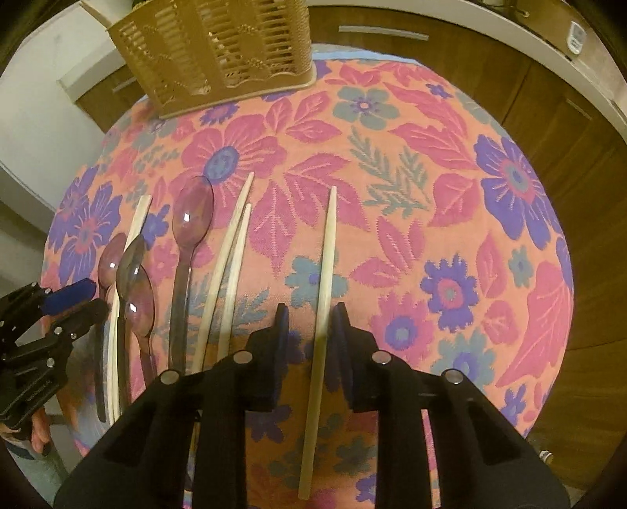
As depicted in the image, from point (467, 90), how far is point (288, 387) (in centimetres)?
54.4

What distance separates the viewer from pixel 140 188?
17.5 centimetres

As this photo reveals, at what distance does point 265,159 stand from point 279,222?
5.7 cm

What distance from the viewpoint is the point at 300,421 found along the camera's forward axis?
0.362 ft

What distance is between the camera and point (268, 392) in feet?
0.21

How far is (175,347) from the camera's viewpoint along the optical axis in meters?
0.13

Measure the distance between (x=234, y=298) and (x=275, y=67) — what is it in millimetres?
206

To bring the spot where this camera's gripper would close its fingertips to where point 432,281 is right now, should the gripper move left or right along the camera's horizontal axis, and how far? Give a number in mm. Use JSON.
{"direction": "right", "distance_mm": 70}

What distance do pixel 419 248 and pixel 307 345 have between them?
0.09 meters

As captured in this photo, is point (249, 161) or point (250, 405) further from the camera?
point (249, 161)

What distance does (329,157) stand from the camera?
0.540 feet

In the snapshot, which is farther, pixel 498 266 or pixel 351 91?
pixel 351 91

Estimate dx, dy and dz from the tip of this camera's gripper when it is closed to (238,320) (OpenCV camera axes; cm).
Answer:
(-4.4, 0.2, 0.3)

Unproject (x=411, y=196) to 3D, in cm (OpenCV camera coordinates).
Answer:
(6.7, -3.9, 14.9)

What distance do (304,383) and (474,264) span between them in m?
0.13

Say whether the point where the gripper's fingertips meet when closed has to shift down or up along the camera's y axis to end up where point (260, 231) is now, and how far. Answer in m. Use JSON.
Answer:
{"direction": "up", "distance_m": 0.051}

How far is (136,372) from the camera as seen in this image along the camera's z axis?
12.2cm

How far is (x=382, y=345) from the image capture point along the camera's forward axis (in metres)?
0.12

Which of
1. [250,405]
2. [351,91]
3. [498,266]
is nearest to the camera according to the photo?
[250,405]

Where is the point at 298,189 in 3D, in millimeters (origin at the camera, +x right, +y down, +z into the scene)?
(-9, -44, 157)

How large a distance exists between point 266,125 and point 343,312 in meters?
0.16

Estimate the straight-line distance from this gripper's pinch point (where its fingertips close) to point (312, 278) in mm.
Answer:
24

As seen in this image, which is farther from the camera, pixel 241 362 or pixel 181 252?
pixel 181 252

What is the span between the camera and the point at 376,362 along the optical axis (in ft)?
0.25

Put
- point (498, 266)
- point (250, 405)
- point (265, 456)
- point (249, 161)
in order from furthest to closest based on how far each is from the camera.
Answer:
point (249, 161) > point (498, 266) > point (265, 456) > point (250, 405)

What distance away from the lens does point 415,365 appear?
11.5 cm

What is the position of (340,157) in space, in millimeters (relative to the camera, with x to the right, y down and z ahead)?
(20, -70, 164)
